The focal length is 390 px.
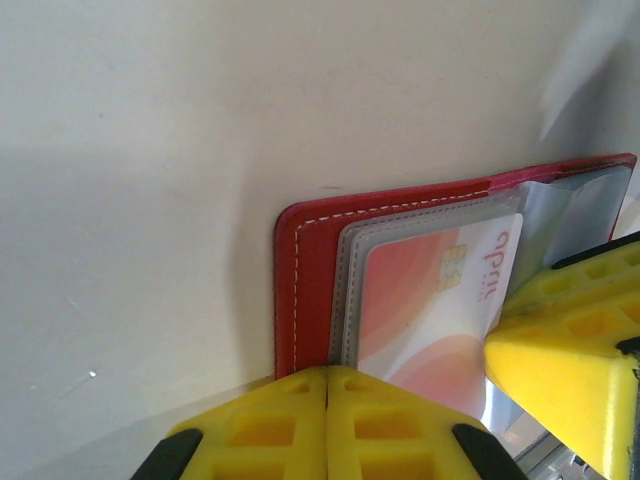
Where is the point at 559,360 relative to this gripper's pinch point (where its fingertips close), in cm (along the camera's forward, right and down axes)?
(0.4, 5.8, -0.5)

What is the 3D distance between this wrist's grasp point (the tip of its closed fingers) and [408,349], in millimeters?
22

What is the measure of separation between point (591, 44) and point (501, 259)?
0.068 m

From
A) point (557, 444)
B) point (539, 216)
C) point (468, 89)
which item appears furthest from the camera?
point (557, 444)

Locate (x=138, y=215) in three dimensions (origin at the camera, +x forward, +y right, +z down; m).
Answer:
(0.057, -0.026, -0.003)

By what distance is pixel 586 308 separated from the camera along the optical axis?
0.105m

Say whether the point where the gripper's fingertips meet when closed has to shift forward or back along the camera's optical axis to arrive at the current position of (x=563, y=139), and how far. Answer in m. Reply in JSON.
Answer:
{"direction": "forward", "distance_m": 0.029}

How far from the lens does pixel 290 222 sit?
0.071 meters

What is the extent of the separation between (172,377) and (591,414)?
95 millimetres

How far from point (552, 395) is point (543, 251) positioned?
0.049m

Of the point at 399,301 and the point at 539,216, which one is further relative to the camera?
the point at 539,216

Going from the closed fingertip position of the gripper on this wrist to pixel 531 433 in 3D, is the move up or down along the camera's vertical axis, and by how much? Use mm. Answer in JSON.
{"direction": "down", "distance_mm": 77}

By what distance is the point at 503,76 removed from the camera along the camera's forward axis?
94mm

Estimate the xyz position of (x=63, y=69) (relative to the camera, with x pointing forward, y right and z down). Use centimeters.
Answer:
(4.6, -3.0, -2.0)

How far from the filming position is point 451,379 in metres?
0.115

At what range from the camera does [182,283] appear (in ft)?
0.212

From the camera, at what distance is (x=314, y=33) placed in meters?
0.062

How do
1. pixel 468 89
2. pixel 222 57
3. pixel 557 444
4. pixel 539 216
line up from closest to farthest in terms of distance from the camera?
pixel 222 57, pixel 468 89, pixel 539 216, pixel 557 444

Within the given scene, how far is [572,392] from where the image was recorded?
0.315 ft

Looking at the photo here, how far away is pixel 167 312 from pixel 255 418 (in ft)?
0.082

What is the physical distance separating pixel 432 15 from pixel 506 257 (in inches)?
2.55

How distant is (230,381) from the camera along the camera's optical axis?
0.078m

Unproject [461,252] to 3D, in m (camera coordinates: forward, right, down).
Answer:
(0.095, 0.034, 0.003)

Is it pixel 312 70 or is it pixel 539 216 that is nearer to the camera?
pixel 312 70

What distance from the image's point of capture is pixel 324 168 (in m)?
0.073

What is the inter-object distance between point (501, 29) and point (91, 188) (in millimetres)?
89
